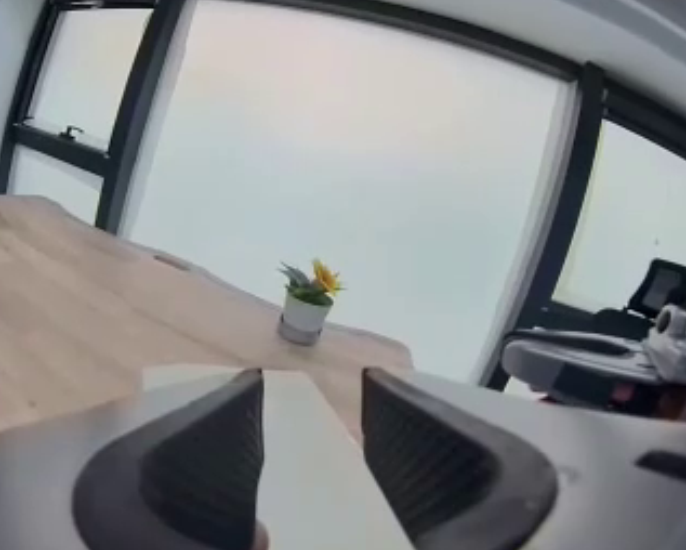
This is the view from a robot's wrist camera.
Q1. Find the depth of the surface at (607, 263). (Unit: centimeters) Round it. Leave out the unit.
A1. 109

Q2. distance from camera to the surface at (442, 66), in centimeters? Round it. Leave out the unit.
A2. 101

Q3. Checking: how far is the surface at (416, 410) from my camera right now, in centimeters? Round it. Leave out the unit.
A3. 9

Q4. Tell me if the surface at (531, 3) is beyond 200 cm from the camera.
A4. No.

